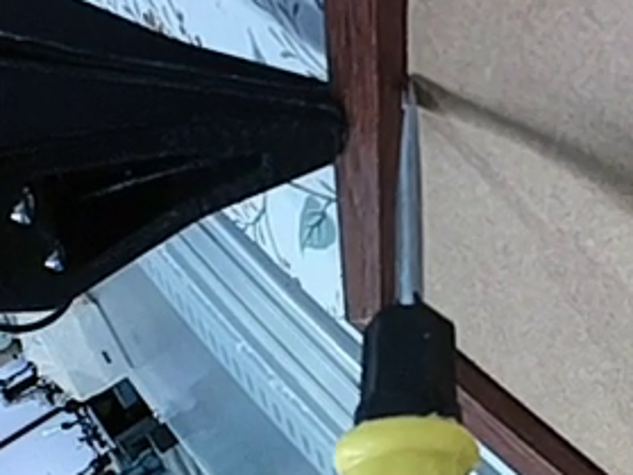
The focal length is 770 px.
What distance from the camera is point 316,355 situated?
286mm

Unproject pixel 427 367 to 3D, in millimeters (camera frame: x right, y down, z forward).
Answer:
(15, 17, 102)

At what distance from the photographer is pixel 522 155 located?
125 millimetres

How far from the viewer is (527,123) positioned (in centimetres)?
12.0

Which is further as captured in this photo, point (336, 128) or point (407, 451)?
point (336, 128)

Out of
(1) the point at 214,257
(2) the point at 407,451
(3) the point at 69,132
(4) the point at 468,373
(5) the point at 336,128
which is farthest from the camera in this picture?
(1) the point at 214,257

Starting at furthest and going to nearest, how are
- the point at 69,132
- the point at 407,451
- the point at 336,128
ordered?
the point at 336,128
the point at 69,132
the point at 407,451

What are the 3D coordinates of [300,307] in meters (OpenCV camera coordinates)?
(-0.006, 0.025, 0.275)

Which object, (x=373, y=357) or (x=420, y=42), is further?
(x=420, y=42)

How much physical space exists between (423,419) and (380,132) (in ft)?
0.230

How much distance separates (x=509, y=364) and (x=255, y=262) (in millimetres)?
145

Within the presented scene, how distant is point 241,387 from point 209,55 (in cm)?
27.7

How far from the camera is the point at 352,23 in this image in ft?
0.457

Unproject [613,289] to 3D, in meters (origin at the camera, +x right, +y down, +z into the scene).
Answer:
(0.049, 0.009, 0.122)

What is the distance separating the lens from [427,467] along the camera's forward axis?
9.1cm

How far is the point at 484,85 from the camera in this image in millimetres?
124

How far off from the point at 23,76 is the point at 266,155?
1.96 inches

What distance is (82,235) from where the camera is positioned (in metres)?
0.166

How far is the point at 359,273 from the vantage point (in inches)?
7.70

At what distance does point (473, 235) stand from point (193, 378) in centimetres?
38.9

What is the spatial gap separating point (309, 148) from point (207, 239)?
182mm

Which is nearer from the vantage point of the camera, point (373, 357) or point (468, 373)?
point (373, 357)

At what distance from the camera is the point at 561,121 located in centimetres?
11.3
